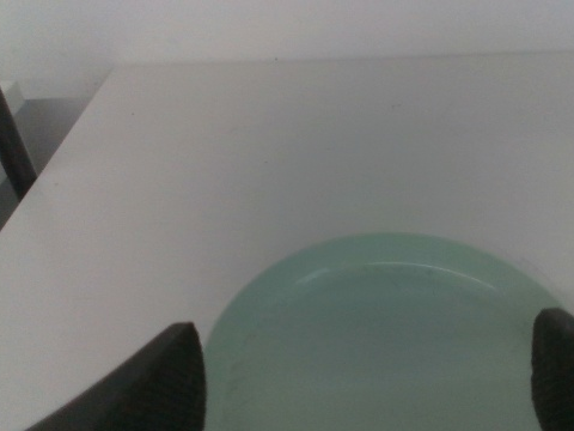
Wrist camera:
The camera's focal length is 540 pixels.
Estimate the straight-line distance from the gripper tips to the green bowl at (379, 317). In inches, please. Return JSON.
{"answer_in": 7.0}

